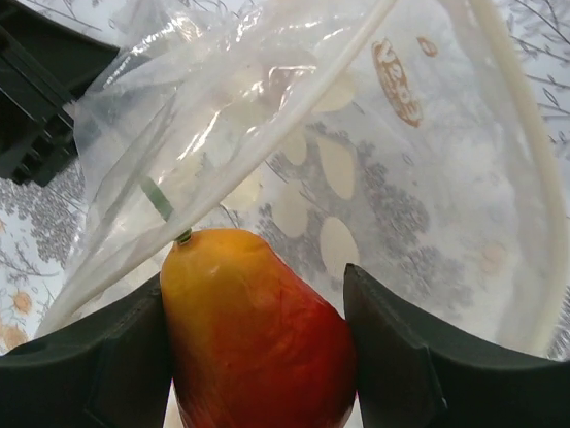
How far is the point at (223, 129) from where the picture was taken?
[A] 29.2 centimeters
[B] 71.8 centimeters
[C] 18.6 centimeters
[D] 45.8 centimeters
C
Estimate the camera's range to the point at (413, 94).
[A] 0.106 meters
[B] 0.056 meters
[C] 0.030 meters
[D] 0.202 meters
D
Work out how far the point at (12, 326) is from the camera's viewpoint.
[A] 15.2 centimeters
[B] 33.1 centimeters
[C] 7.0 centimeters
B
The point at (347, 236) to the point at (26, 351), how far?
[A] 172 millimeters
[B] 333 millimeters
A
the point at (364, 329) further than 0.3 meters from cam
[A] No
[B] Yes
A
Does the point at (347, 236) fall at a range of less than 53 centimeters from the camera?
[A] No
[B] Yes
B
